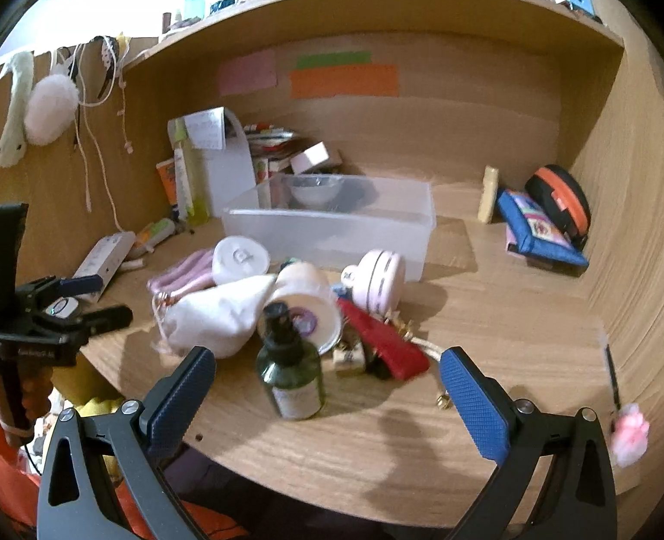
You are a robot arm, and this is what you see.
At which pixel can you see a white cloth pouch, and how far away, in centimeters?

<214, 318>, 17.8 cm

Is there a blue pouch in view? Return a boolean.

true

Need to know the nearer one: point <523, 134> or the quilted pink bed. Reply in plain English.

I can't see the quilted pink bed here.

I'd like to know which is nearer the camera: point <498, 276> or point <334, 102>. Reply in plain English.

Comparing point <498, 276> and point <334, 102>, the smaller distance from the camera belongs to point <498, 276>.

